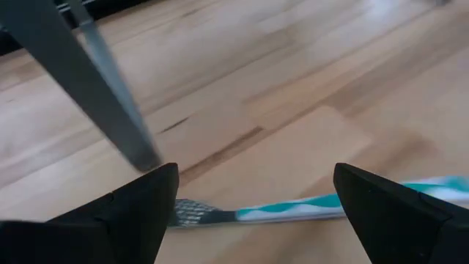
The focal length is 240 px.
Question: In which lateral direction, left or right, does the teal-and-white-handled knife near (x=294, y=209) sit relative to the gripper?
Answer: Hmm, right.

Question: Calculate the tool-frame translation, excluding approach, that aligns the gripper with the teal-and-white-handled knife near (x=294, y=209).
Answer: Move 2.1 centimetres right and 2.6 centimetres down.

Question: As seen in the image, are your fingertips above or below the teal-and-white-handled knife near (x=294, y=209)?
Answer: The fingertips appear above the teal-and-white-handled knife near (x=294, y=209) in the image.

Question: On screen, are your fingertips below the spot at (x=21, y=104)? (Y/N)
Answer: Y.

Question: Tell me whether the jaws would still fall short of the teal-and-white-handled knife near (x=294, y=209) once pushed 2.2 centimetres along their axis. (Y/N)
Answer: N

